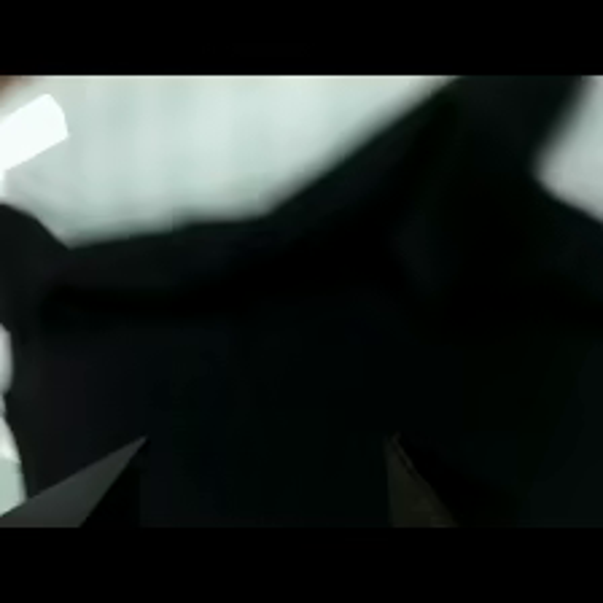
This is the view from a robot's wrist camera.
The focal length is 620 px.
Is the surface at <370, 133> or the surface at <278, 173> the nearer one? Format: JSON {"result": "surface at <370, 133>"}
quick q: the surface at <313, 138> under 40 centimetres from the cam? Format: JSON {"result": true}
Compute the depth of the surface at <356, 114> in camera coordinates. In cm, please. No need to be exact. Format: JSON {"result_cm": 32}
